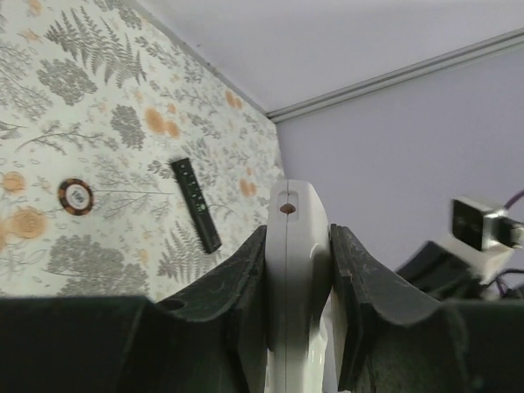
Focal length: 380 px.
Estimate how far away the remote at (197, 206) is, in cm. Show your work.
Actual size ≈ 15.0 cm
Edges: (179, 159), (214, 250)
Size in the image = √((214 − 179)² + (250 − 159)²) = 97 px
Depth = focal length × actual size / size in the image = 380 × 15.0 / 97 = 58.8 cm
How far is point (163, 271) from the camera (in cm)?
48.7
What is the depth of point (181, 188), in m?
0.57
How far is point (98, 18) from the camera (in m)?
0.49
